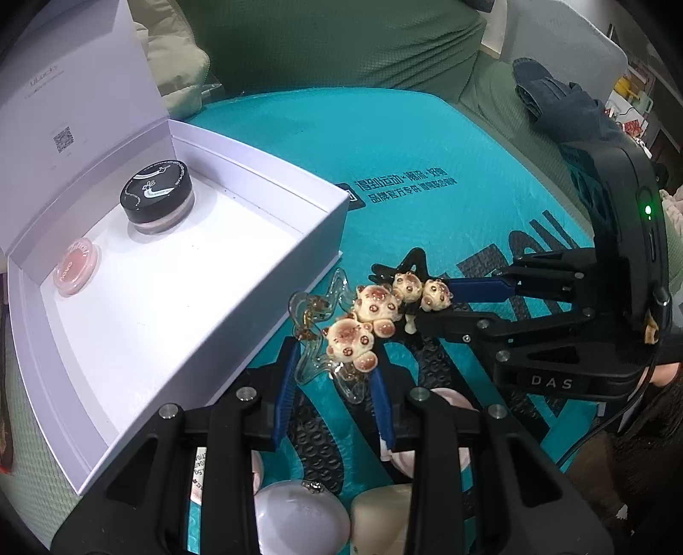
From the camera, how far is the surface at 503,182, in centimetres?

32.0 cm, roughly.

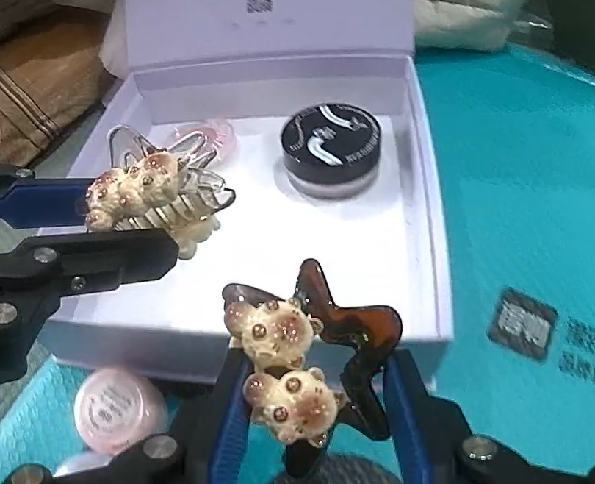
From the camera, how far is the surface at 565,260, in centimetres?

25.4 cm, roughly.

